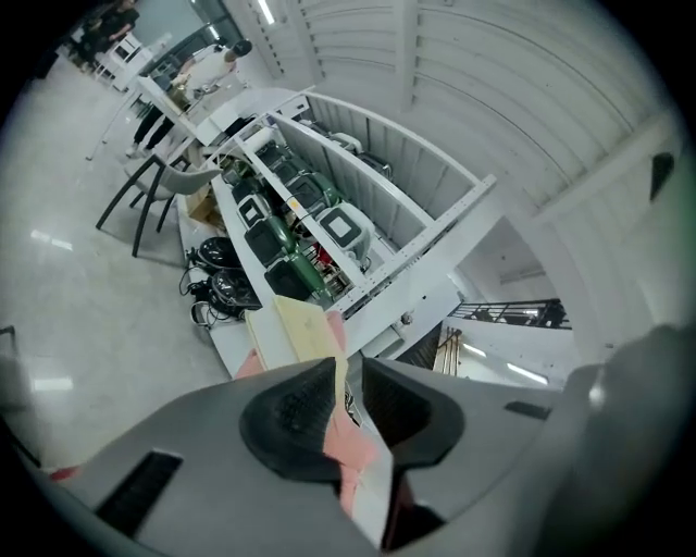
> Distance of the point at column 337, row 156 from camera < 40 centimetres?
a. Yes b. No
b
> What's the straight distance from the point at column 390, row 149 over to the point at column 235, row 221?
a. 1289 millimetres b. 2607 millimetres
a
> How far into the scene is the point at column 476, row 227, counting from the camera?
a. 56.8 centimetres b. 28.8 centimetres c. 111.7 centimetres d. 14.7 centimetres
c
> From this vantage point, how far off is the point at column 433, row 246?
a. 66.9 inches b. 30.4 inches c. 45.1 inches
c
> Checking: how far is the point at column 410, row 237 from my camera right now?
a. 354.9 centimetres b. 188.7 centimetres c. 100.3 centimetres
c
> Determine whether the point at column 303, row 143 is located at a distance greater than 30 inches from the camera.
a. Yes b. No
a
